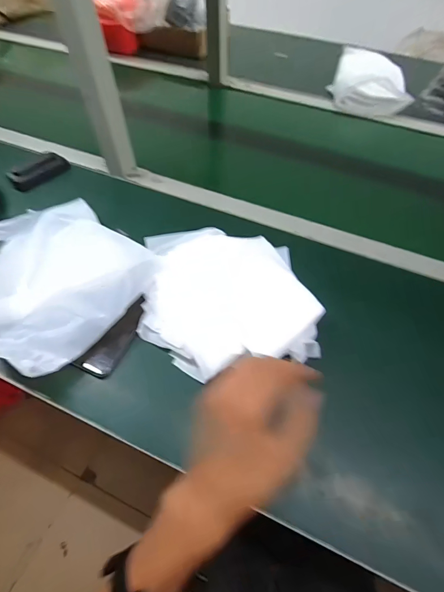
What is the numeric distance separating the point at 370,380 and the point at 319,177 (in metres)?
0.683

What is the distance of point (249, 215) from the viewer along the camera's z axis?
1.906ft

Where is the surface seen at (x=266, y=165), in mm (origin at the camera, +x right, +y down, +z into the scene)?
(151, -441, 1087)

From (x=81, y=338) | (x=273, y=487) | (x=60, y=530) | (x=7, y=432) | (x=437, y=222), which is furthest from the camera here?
(x=7, y=432)

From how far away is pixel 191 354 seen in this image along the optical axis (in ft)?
1.287

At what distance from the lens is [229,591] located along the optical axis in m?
0.403

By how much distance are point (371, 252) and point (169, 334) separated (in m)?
0.379

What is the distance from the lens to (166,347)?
0.413m

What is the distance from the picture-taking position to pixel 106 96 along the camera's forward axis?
0.524 metres

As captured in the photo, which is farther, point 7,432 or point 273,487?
point 7,432

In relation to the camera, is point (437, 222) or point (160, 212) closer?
point (160, 212)

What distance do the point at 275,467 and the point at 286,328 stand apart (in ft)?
0.661

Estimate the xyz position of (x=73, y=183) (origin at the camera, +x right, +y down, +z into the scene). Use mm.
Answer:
(-290, -219, 633)

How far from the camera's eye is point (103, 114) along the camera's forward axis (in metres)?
0.534

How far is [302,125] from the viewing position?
2.996 feet

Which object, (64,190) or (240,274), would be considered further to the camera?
(64,190)

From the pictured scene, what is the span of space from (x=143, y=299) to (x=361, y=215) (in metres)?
0.770

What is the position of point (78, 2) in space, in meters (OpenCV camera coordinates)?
(-0.187, -0.381, 0.426)

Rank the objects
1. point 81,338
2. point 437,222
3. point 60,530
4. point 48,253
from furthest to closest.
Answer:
1. point 60,530
2. point 437,222
3. point 48,253
4. point 81,338

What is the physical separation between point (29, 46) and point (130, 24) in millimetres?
488

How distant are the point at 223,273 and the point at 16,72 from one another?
4.386ft

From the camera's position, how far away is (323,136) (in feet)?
2.949

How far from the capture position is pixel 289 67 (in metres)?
1.022
